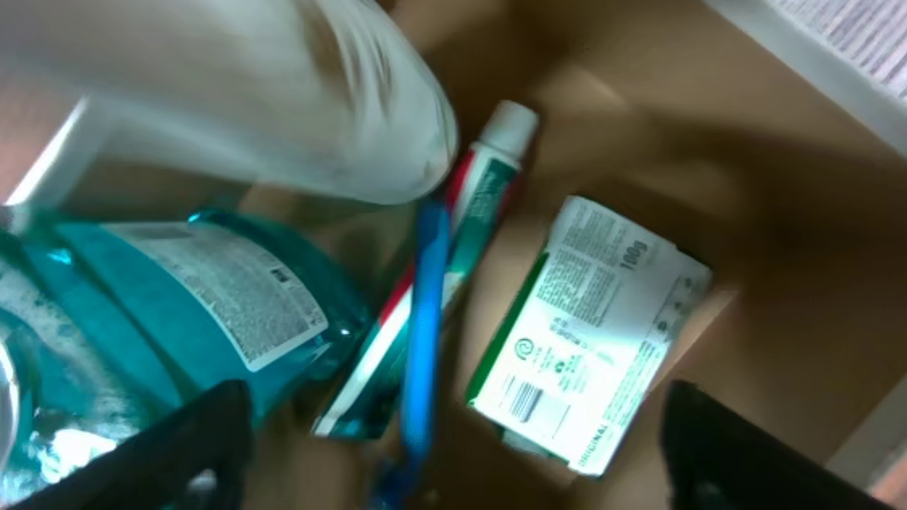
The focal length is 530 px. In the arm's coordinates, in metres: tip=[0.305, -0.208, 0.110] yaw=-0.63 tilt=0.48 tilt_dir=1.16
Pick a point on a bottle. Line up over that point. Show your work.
Bottle: at (108, 315)
Spot straight below the gripper: (490, 307)
Offset right in the image ≈ -0.069 m
Offset up in the image ≈ 0.015 m
Image right, in the arm's axes = (cos(yaw), sin(yaw)) = (cos(-0.63), sin(-0.63)) = (0.808, -0.589)
Image up, in the arm's axes = (-sin(yaw), cos(yaw)) = (0.589, 0.808)
Move = offset right · image right + offset up · image up = -0.069 · (0.808, -0.589) + 0.015 · (0.589, 0.808) = (-0.047, 0.053) m
Goal = tip + move = (0.305, -0.208) + (-0.047, 0.053) = (0.258, -0.155) m
Length of the move = √((-0.047)² + 0.053²) = 0.071 m
Lined up already (within 0.02 m)? 0.071 ≥ 0.02, so no
